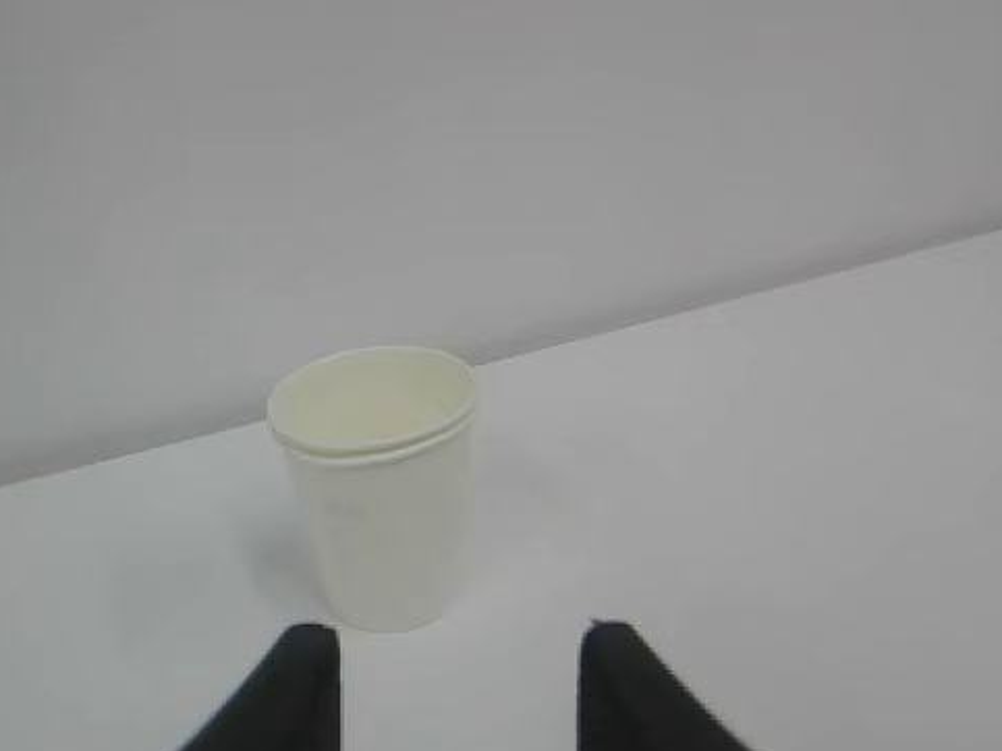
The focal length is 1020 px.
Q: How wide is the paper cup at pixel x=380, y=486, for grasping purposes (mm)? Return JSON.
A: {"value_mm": 60}
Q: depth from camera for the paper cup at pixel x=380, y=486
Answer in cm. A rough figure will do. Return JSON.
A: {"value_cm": 33}
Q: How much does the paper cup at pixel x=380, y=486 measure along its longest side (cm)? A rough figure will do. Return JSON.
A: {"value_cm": 10}
